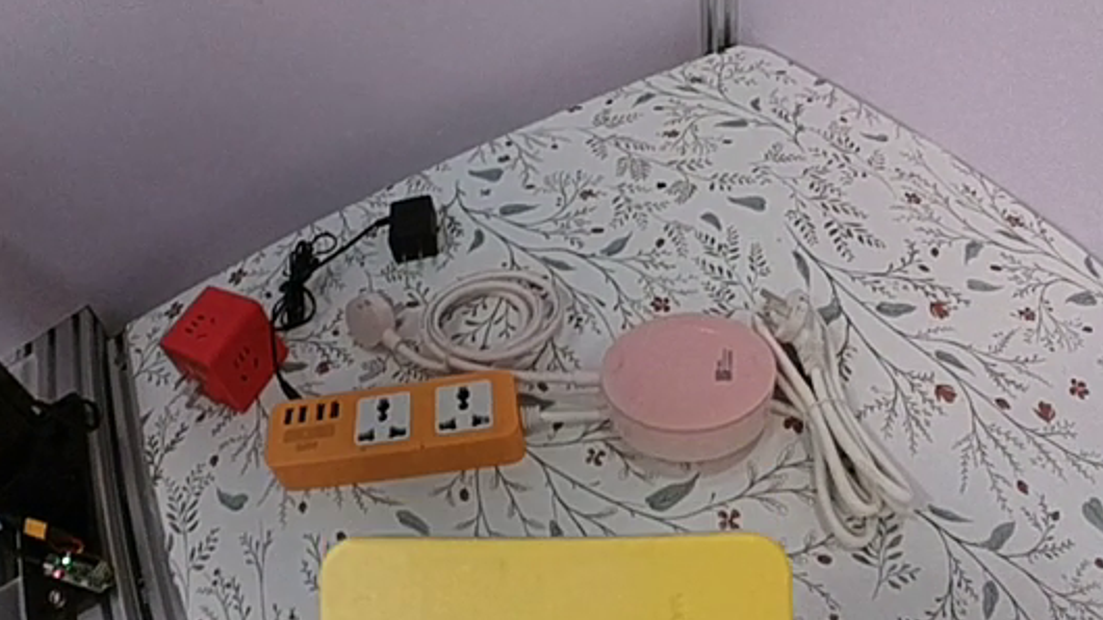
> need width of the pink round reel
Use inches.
That'd be about 3.8 in.
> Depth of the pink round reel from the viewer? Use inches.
15.4 in from the camera.
